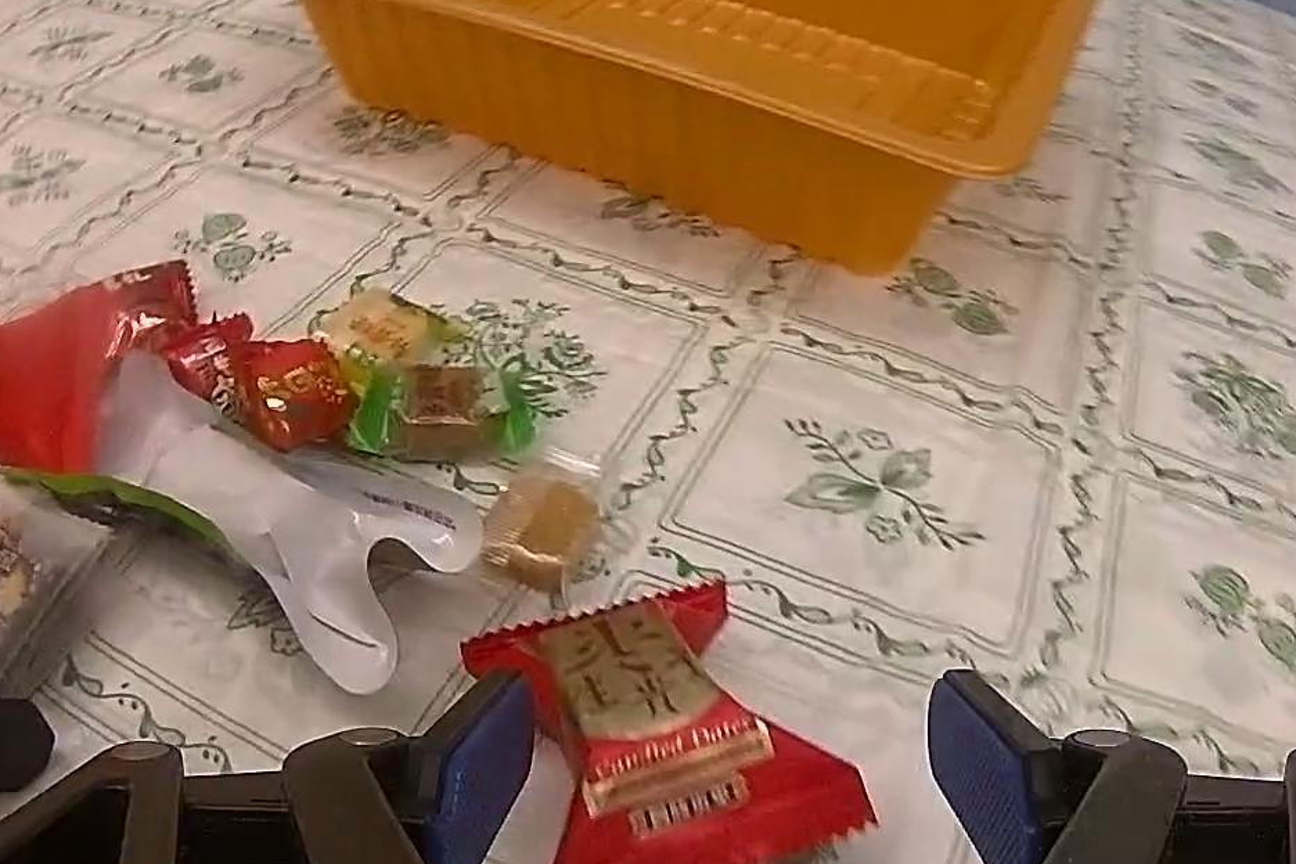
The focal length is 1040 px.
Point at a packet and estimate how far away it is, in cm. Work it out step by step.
Location: (543, 525)
Endpoints: (502, 494), (593, 544)
Size in the image = √((593 - 502)² + (544 - 494)²) = 104 px
Real size ≈ 2.2 cm
Distance from the camera = focal length · real size / size in the image = 1040 · 2.2 / 104 = 22.0 cm
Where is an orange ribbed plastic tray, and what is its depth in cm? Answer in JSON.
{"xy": [789, 57], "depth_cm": 40.3}
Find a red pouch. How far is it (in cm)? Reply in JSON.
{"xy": [690, 794], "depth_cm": 14.9}
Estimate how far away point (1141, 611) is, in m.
0.224
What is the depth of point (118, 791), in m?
0.076
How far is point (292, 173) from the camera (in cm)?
31.1
